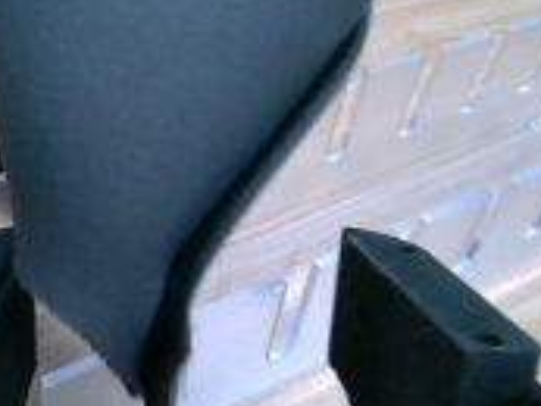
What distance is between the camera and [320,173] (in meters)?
0.282

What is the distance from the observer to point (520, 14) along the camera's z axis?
469 millimetres

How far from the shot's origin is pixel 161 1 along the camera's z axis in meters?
0.074

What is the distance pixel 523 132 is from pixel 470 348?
309 mm

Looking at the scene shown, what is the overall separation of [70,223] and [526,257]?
24.3cm

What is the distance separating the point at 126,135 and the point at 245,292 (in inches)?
3.85

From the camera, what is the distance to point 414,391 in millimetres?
86

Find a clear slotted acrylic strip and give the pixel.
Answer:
(461,89)

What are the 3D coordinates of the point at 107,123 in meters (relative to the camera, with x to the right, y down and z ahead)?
(-0.018, -0.009, 0.073)

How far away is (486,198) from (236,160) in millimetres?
154

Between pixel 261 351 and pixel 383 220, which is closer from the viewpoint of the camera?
pixel 261 351

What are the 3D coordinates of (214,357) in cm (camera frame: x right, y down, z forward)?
(-1.5, 4.1, 17.7)

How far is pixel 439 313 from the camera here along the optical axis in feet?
0.274

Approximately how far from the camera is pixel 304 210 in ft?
0.944

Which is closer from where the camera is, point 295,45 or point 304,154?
point 295,45

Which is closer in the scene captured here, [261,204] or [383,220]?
[261,204]

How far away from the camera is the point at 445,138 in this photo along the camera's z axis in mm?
326

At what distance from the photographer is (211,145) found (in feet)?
0.249
